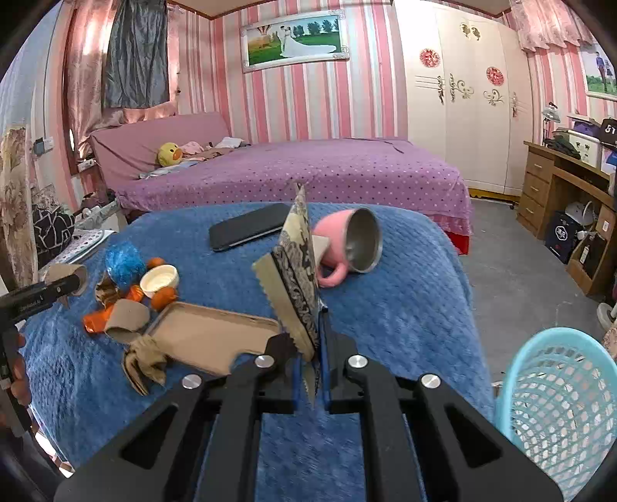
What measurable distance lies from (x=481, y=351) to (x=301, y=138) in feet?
9.817

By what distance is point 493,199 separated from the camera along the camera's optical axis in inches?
78.01

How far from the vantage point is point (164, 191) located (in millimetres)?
1156

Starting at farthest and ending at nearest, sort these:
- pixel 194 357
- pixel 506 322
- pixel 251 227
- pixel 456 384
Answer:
pixel 506 322, pixel 251 227, pixel 194 357, pixel 456 384

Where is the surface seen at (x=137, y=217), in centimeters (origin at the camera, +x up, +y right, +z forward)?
(24.2, -116.6, 128.4)

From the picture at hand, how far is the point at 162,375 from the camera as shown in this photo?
16.4 cm

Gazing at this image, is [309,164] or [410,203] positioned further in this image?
[309,164]

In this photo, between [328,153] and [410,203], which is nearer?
[410,203]

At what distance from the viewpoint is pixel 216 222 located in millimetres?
453

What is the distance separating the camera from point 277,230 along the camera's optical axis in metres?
0.400

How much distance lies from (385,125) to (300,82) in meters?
1.164

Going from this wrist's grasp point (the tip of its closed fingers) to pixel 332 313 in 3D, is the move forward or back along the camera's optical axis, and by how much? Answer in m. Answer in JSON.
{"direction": "forward", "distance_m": 0.109}

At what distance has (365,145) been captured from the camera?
1.657 metres

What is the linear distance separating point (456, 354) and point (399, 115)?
9.594 ft

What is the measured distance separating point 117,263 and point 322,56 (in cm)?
302.1

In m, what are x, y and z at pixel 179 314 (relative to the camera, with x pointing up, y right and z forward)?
(-0.073, -0.156, 0.248)

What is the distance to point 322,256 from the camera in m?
0.279

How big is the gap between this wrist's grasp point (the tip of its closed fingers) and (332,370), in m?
0.057

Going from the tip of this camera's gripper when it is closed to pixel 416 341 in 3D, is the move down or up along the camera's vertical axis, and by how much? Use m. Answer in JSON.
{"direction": "down", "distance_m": 0.044}

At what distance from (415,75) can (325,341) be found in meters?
2.476

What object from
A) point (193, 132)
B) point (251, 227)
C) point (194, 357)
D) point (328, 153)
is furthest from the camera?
point (193, 132)

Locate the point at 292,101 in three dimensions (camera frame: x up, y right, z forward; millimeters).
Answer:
(1869, -207, 2492)

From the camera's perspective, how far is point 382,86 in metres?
2.190

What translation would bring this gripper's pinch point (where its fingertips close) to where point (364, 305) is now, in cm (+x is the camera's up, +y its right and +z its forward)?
(-1.7, 5.6, 11.1)

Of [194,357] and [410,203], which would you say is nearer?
[194,357]

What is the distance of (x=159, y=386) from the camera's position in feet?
0.534

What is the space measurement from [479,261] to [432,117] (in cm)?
150.7
